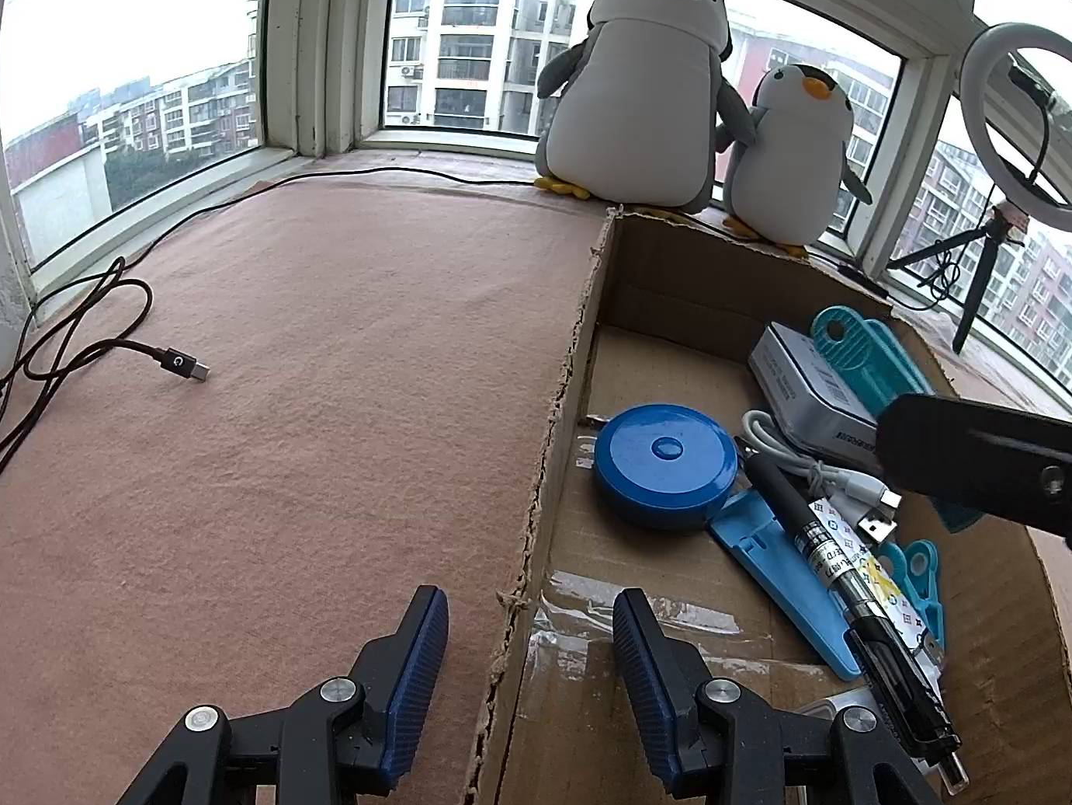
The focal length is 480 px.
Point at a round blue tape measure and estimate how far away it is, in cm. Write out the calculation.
Position in the image: (664, 475)
Opposite edges: (593, 458), (736, 476)
Size in the image = √((736 − 593)² + (476 − 458)²) = 144 px
Real size ≈ 4.8 cm
Distance from the camera = focal length × real size ÷ size in the image = 480 × 4.8 ÷ 144 = 16.0 cm
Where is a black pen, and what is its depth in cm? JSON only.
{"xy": [851, 591], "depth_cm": 11.2}
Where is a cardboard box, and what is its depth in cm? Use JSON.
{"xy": [567, 378], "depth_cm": 10.9}
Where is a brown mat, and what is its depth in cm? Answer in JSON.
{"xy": [296, 409], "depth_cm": 17.5}
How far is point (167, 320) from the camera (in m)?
0.209
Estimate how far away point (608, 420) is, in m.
0.182
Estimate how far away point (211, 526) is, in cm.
13.4
